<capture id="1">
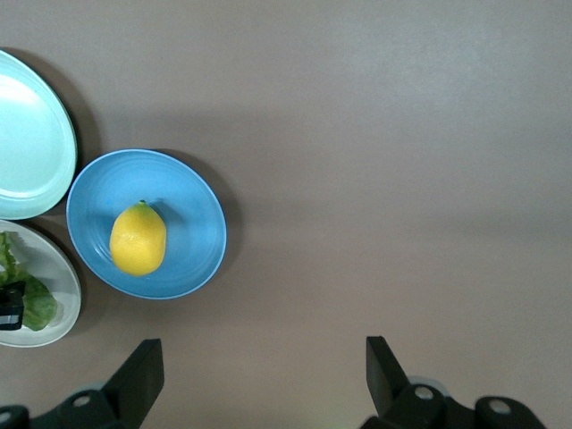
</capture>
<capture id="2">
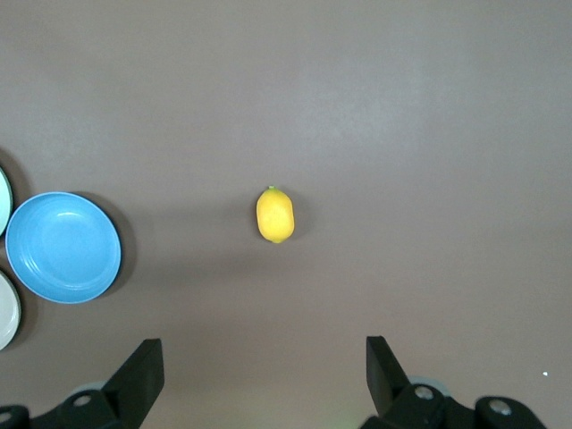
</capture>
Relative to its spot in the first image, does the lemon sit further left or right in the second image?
Right

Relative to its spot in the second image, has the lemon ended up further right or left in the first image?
Left

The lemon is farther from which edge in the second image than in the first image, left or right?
Left

